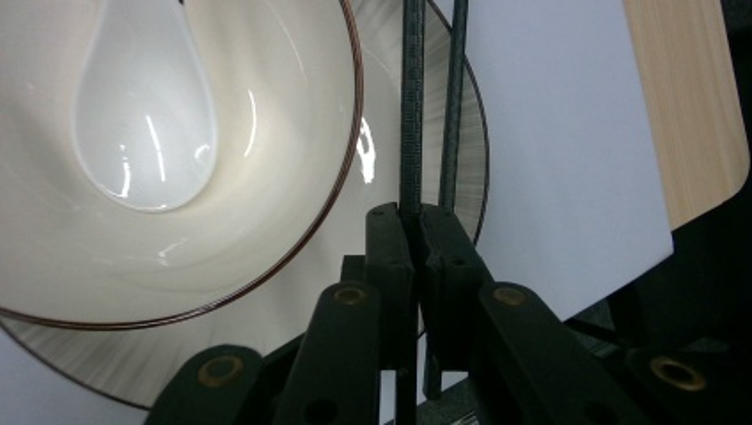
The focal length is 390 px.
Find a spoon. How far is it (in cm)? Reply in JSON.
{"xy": [144, 121], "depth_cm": 12.2}
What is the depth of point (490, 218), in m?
0.188
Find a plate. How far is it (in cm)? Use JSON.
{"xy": [126, 362], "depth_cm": 13.8}
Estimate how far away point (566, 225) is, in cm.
19.8
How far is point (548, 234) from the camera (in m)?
0.196
